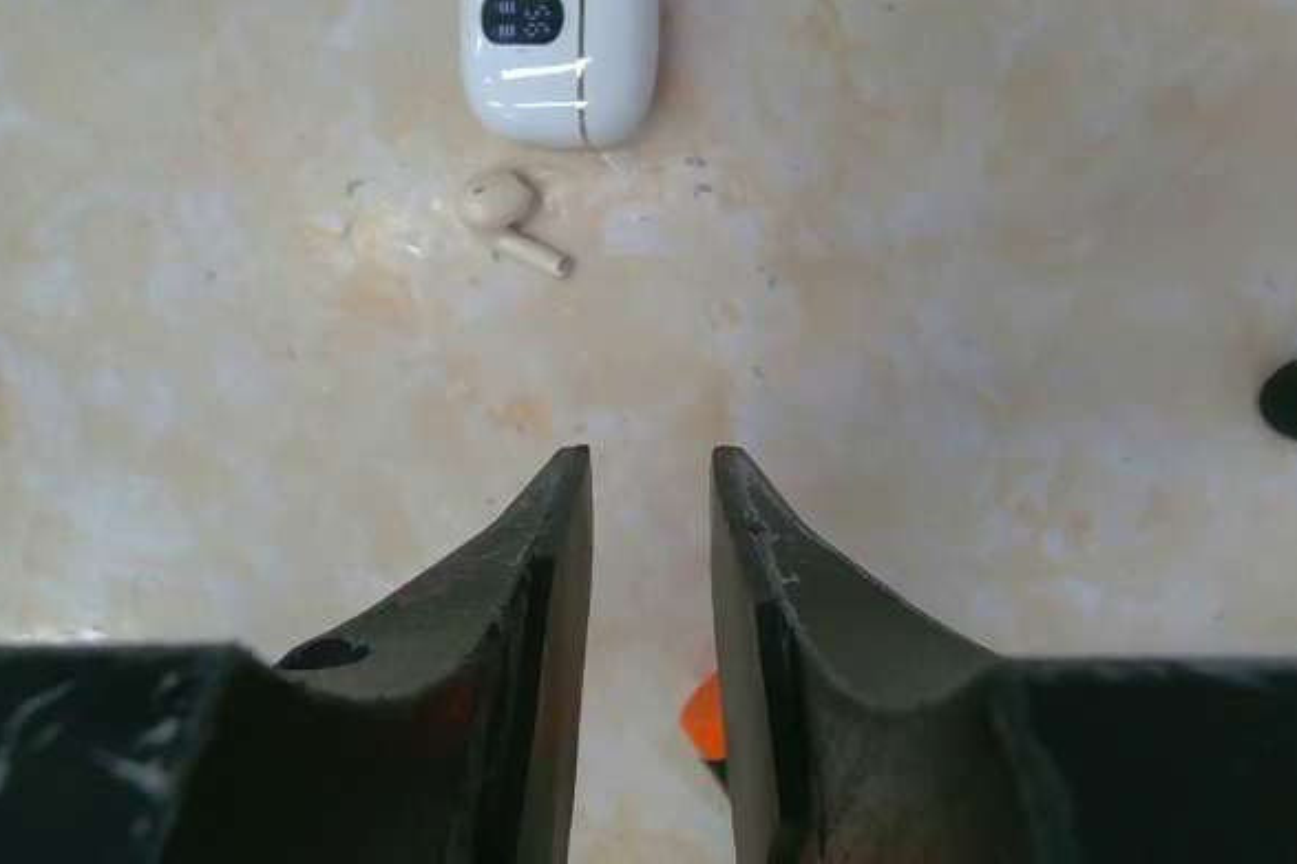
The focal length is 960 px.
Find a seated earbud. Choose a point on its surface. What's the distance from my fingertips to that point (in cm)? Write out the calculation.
Where the fingertips would meet: pixel (651, 472), depth ≈ 14.9 cm
Seated earbud: pixel (498, 195), depth ≈ 22.8 cm
Forward = object depth - fingertip depth = 22.8 - 14.9 = 7.9 cm
Right of the fingertips ≈ -3.9 cm
Down from the fingertips ≈ -5.5 cm
Total distance = √(forward² + right² + down²) = √(7.9² + (-3.9)² + (-5.5)²) = 10.4 cm
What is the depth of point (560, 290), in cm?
24.0
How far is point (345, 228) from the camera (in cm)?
24.3
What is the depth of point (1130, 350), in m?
0.229
